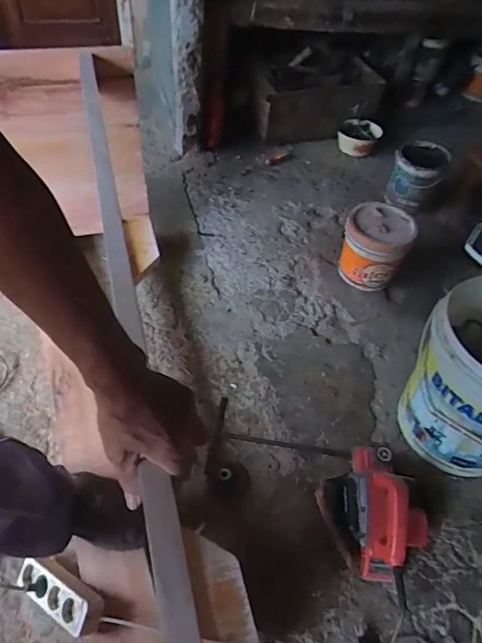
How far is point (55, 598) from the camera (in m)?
0.804
